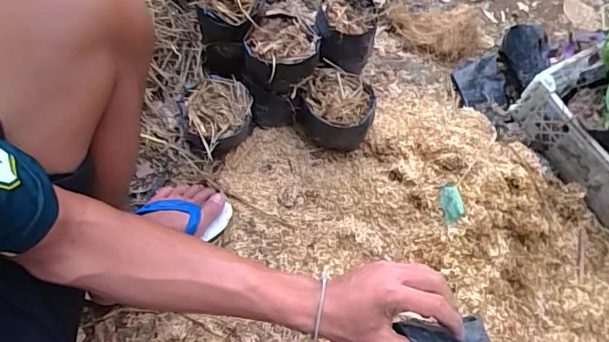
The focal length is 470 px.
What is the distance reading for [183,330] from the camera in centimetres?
70.2

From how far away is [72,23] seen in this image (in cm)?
37.9

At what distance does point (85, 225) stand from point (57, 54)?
149mm

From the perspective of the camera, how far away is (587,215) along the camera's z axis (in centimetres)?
80.2

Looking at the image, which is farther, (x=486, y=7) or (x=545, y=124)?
(x=486, y=7)

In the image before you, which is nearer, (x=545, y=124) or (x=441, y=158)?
(x=441, y=158)

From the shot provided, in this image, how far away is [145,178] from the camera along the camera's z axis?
793 mm

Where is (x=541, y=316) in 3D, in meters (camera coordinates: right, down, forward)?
(0.375, 0.230, 0.750)

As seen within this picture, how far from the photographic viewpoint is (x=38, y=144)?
0.413 m

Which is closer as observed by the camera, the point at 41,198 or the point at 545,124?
the point at 41,198

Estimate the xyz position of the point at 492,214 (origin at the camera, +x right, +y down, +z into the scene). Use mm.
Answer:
(291, 67, 732)

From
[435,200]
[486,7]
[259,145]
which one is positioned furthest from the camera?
[486,7]

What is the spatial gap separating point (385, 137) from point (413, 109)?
112 mm

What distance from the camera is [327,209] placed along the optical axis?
31.83 inches

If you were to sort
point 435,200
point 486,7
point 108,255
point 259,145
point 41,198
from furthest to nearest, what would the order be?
point 486,7 → point 259,145 → point 435,200 → point 108,255 → point 41,198

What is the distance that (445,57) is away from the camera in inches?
36.53

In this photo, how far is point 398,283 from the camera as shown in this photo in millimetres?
434

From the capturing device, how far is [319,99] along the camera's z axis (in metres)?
0.770

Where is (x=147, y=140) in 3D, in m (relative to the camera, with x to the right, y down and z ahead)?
(-0.264, -0.051, 0.794)

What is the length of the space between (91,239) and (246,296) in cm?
15.1

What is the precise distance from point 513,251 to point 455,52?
0.397 m

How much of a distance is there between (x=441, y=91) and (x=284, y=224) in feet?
1.322

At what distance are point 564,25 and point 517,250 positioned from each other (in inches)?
23.01
